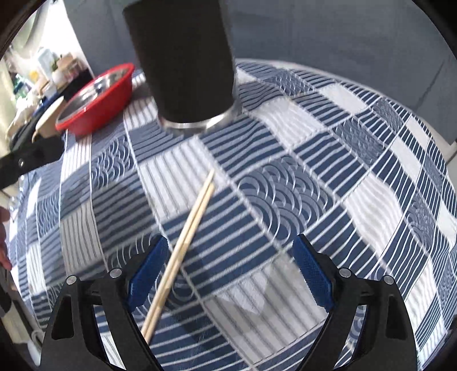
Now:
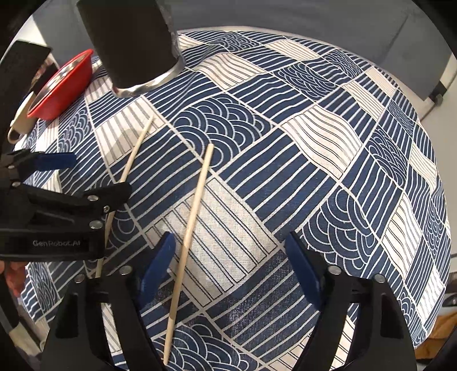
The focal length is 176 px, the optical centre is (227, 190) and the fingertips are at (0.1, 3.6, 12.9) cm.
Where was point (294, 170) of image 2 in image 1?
[349, 249]
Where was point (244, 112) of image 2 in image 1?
[309, 182]
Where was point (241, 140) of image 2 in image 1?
[306, 217]
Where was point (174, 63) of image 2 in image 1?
[231, 104]
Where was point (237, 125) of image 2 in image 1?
[303, 198]
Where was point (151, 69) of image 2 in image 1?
[209, 108]
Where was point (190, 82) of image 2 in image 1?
[251, 132]
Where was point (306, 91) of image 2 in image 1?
[361, 154]
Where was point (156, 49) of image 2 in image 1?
[217, 86]
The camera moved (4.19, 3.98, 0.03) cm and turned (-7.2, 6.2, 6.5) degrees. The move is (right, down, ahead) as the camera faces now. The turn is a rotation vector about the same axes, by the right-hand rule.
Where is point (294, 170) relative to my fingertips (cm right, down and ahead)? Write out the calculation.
Same point in image 1: (349, 249)
Lens distortion: too large to triangulate
Depth by eye ≈ 13.6 cm
Right of the camera ≈ 5.5 cm
Down from the camera ≈ -1.6 cm
From the fingertips = (right, down, depth) - fingertips = (5.5, -1.6, 13.6) - (0.1, 3.6, 12.9) = (5.4, -5.2, 0.7) cm
Between the fingers? no
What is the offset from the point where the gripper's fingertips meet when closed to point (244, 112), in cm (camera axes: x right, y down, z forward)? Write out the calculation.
Same point in image 1: (309, 182)
Lens distortion: too large to triangulate
Depth by eye ≈ 15.8 cm
Right of the camera ≈ 1.7 cm
Down from the camera ≈ -7.5 cm
From the fingertips = (right, down, depth) - fingertips = (1.7, -7.5, 15.8) - (0.1, 3.6, 12.9) = (1.6, -11.1, 2.9) cm
Between the fingers? no
